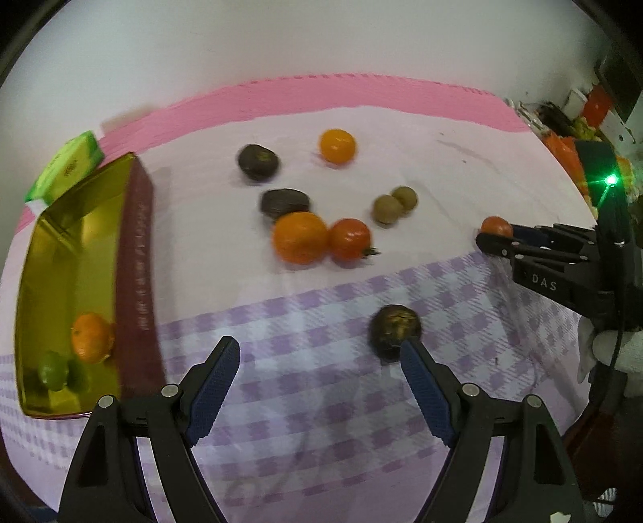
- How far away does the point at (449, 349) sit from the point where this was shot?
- about 15.8 cm
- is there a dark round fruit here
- yep
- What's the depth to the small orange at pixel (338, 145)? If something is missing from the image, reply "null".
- about 21.1 cm
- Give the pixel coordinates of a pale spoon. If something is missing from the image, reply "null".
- null
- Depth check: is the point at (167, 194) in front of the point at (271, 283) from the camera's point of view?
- nope
